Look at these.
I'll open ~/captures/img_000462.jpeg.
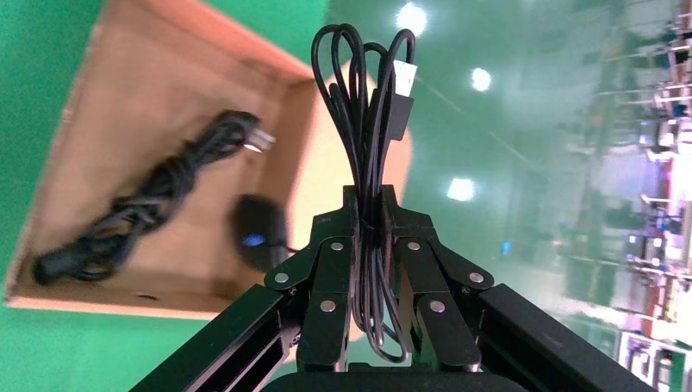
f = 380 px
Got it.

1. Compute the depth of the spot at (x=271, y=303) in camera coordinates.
92 mm
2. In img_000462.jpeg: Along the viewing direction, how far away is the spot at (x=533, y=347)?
81 mm
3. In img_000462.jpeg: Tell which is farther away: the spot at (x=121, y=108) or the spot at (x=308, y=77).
The spot at (x=308, y=77)
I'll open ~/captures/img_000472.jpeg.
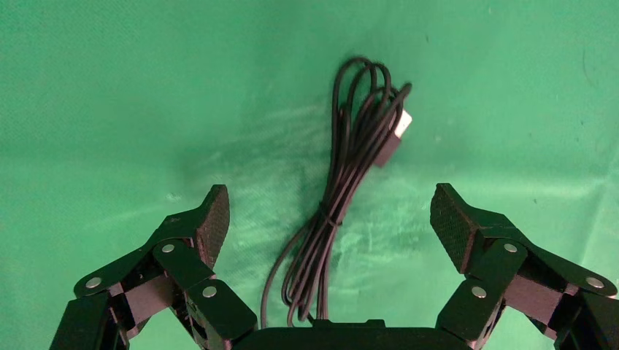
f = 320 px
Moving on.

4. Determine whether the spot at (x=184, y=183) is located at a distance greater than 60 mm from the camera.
Yes
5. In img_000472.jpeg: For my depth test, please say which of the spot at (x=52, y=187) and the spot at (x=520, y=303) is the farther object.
The spot at (x=52, y=187)
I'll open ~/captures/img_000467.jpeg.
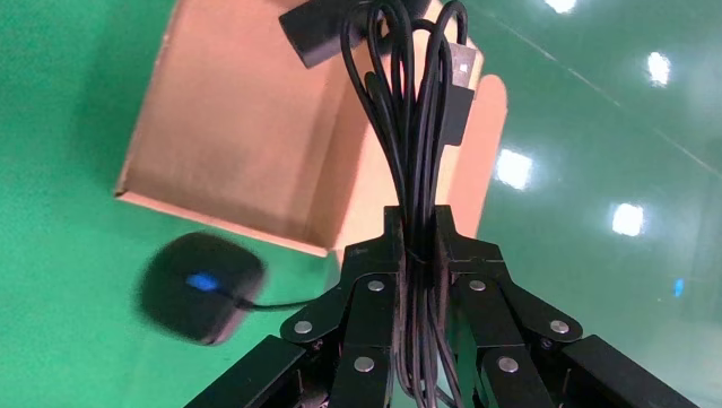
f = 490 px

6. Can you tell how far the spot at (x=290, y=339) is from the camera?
99 mm
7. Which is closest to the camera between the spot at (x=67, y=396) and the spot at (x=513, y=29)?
The spot at (x=67, y=396)
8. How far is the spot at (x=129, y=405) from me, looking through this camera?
394 mm
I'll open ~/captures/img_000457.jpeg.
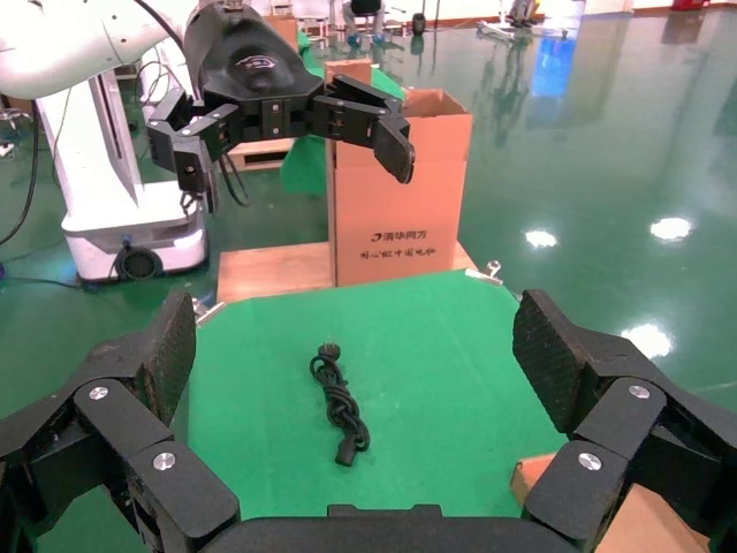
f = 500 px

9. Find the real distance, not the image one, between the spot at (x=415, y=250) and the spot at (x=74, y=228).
1440 mm
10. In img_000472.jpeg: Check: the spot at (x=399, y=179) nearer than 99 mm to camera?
No
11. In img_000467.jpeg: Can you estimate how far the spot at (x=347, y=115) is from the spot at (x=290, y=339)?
363 mm
